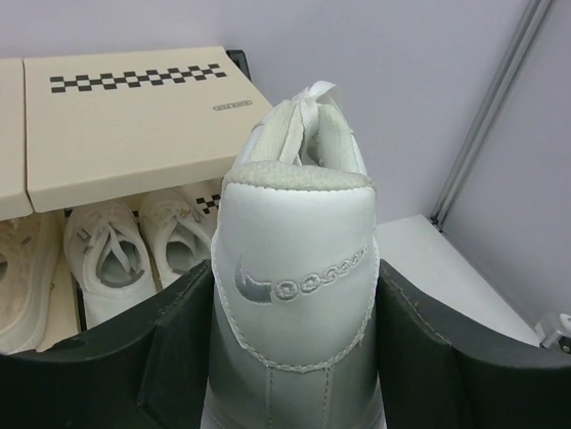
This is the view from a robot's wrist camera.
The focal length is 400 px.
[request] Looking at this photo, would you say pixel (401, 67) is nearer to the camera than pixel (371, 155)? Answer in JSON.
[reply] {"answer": true}
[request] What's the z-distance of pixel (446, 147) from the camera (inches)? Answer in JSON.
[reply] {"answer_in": 34.7}
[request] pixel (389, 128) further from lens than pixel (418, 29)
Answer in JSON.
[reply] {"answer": true}
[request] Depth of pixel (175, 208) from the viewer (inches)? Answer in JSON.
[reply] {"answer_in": 18.8}
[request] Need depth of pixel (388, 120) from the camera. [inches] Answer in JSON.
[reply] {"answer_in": 29.6}
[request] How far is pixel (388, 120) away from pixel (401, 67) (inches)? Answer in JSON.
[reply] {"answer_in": 4.0}
